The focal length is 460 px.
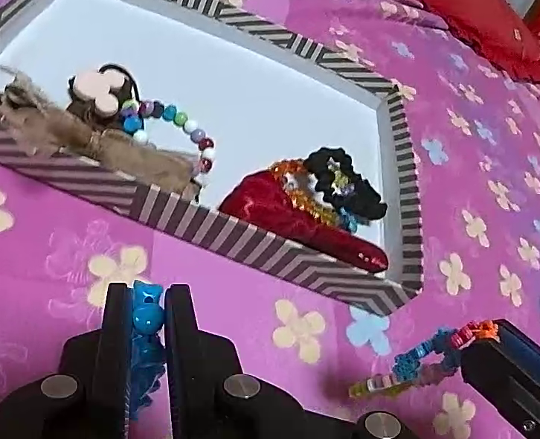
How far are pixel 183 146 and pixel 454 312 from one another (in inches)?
9.56

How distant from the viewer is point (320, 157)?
1.076 feet

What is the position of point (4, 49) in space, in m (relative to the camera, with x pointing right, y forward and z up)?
(-0.194, 0.285, 0.129)

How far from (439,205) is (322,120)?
0.14m

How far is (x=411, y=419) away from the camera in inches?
10.48

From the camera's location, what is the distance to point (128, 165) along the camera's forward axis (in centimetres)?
24.1

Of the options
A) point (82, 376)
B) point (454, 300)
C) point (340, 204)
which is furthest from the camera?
point (454, 300)

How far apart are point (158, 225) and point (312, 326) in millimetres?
110

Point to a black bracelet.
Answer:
(343, 180)

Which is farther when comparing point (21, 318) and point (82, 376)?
point (21, 318)

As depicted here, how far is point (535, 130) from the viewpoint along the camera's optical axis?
26.42 inches

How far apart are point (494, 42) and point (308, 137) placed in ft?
2.08

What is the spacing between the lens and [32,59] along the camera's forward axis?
293mm

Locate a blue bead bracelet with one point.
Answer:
[146,321]

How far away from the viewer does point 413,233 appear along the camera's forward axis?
31.1cm

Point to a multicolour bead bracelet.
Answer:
[176,128]

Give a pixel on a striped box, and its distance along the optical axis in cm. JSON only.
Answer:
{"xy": [268, 259], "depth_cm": 26.6}

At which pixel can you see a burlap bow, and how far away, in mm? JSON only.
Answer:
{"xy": [61, 132], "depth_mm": 217}

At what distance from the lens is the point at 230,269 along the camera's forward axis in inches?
10.64

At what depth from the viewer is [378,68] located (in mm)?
517

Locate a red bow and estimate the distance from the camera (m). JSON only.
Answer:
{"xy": [299, 216], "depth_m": 0.287}

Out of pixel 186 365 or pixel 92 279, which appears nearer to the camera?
pixel 186 365

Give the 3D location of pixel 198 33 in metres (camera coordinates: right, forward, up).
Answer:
(-0.059, 0.393, 0.170)
